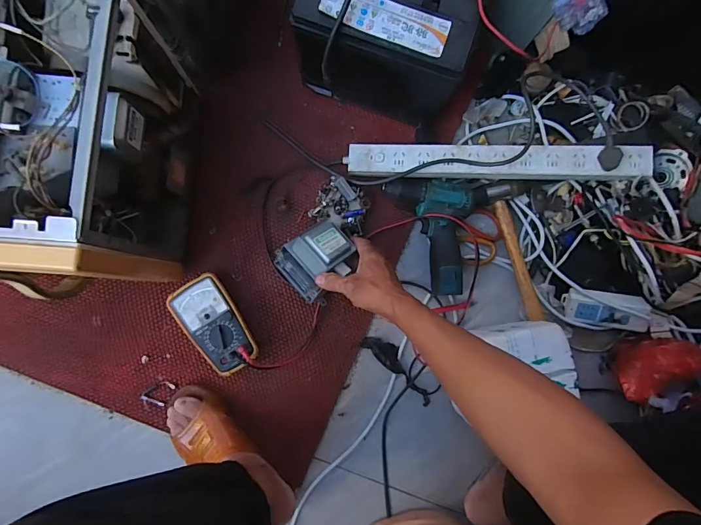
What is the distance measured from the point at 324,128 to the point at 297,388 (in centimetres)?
47.0

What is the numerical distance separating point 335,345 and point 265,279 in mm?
172

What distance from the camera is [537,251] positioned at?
724mm

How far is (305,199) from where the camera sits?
2.372 feet

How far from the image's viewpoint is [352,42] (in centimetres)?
56.4

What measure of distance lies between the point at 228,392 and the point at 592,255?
2.193 ft

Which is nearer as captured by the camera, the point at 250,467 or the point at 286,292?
the point at 250,467

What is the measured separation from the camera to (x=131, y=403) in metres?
0.69

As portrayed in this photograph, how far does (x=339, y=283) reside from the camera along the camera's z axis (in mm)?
585

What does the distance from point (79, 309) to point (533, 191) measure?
0.82 m

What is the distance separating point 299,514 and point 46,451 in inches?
17.22

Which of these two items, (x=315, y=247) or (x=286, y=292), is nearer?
(x=315, y=247)

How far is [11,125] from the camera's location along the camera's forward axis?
44.3 cm

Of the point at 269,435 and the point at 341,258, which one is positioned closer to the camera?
the point at 341,258

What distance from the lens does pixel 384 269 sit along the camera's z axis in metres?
0.56

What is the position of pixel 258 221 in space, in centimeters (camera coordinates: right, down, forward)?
(-16.4, -7.3, 72.6)

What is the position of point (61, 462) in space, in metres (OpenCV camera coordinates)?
(-0.486, 0.337, 0.686)

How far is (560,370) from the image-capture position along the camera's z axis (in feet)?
1.97

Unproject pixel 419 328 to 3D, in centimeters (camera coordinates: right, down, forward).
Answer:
(8.0, 7.7, 47.1)

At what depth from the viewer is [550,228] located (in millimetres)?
732

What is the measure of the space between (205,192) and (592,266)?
68.3 centimetres
